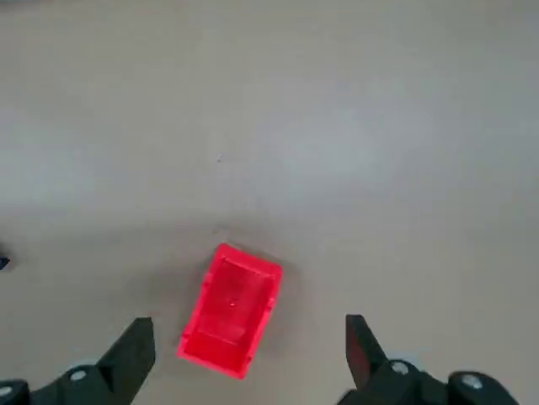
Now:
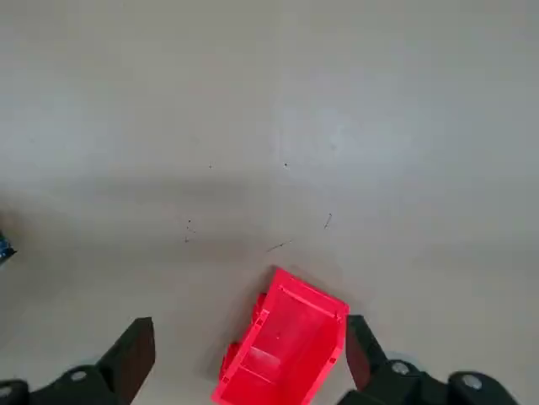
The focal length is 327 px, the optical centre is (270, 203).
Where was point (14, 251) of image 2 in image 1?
[8, 260]
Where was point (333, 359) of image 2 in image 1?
[269, 308]
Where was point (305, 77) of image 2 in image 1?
[223, 89]
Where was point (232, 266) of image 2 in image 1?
[186, 248]
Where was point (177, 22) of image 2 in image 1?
[118, 60]
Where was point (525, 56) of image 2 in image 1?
[392, 53]
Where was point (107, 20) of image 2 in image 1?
[64, 65]
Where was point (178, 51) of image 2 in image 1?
[122, 82]
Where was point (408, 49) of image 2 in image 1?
[301, 58]
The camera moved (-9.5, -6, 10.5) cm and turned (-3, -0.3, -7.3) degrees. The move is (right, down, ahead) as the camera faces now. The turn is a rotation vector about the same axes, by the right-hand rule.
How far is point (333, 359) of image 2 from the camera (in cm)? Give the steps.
Match in image 1: (269, 308)
Lens distortion: small
Without the rotation = (269, 308) rotated by (3, 0.3, 7.3) degrees = (259, 289)
Shift in x = 259 - 333 = -74 px
Pixels from centre = 259 - 270 = -11 px
Depth = (focal length * move right - pixels from centre * move ahead) / shift = (327 * (-9.5) - (-11) * 10.5) / (-74) = (-3106.5 - (-115.5)) / (-74) = -2991 / (-74) = 40.4 cm
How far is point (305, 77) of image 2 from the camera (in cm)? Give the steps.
Match in image 1: (223, 89)
Lens distortion: small
Without the rotation = (223, 89) rotated by (3, 0.3, 7.3) degrees = (240, 64)
Shift in x = 240 - 305 = -65 px
Pixels from centre = 240 - 270 = -30 px
Depth = (focal length * move right - pixels from centre * move ahead) / shift = (327 * (-9.5) - (-30) * 10.5) / (-65) = (-3106.5 - (-315)) / (-65) = -2791.5 / (-65) = 42.9 cm
